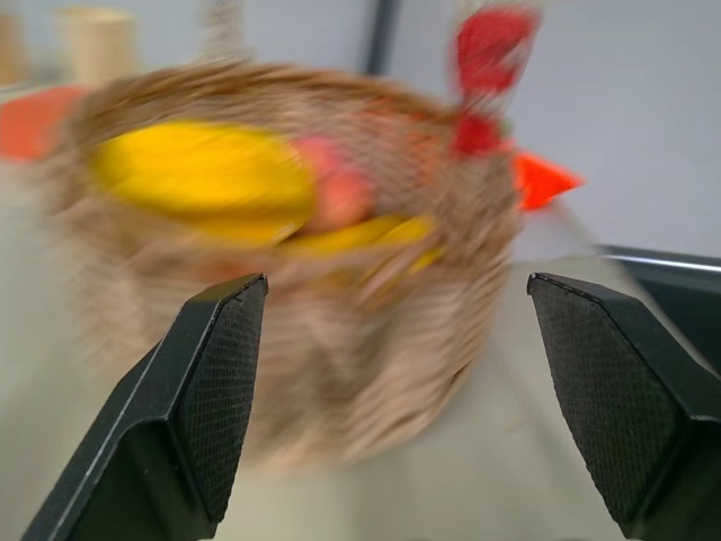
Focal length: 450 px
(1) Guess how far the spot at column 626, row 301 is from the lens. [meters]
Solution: 0.076
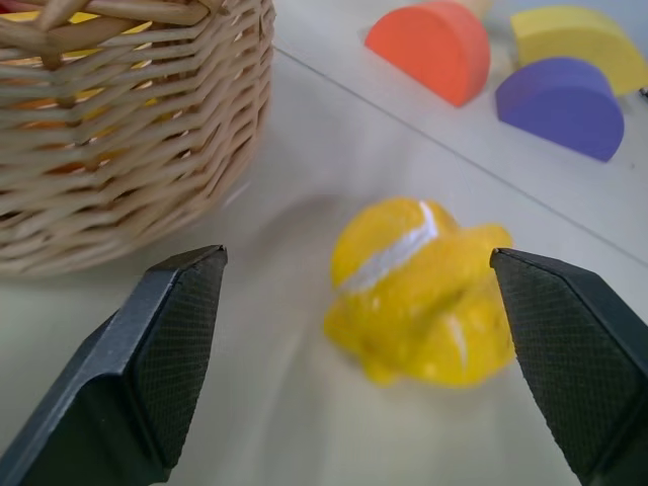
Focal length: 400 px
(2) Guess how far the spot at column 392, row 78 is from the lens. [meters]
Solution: 0.322
